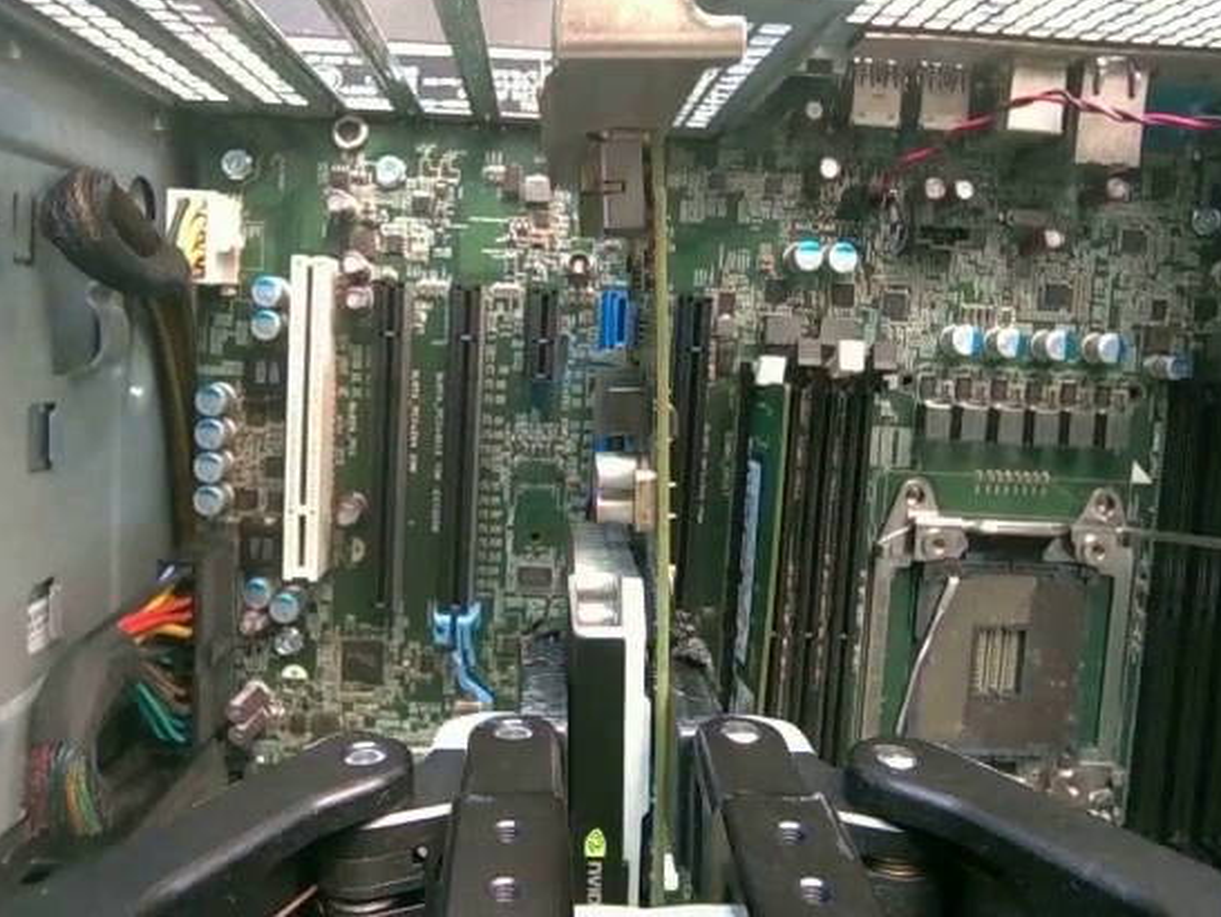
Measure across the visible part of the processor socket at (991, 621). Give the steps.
Physical size ≈ 7.6 cm
Endpoints: (871, 613), (1125, 630)
Size in pixels = √((1125 - 871)² + (630 - 613)²) = 255 px
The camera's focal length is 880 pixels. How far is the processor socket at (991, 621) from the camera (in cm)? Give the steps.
Distance from the camera = focal length · physical size / size in pixels = 880 · 7.6 / 255 = 26.2 cm
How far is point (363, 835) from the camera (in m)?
0.092
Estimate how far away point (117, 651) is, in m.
0.194
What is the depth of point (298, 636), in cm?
24.7
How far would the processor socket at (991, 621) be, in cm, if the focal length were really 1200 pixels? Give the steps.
Distance from the camera = focal length · physical size / size in pixels = 1200 · 7.6 / 255 = 35.8 cm
